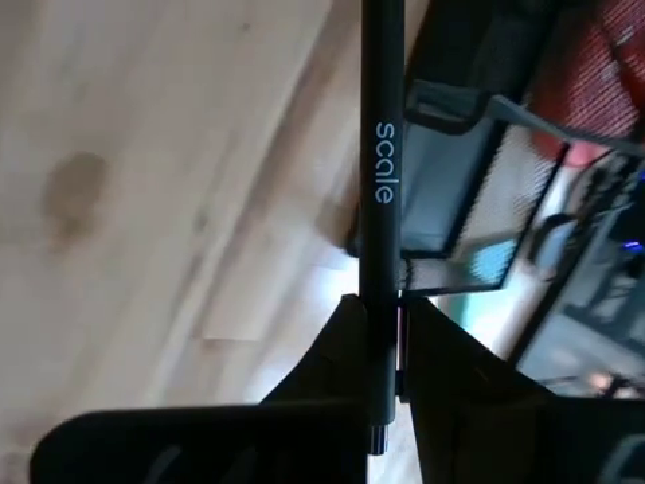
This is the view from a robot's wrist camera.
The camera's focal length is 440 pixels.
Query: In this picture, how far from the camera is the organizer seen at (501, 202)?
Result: about 33.1 cm
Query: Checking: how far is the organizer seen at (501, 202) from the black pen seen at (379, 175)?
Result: about 27.0 cm
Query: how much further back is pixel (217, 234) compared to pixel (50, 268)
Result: about 3.5 cm
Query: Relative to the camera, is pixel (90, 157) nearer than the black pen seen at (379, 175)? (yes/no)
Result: no
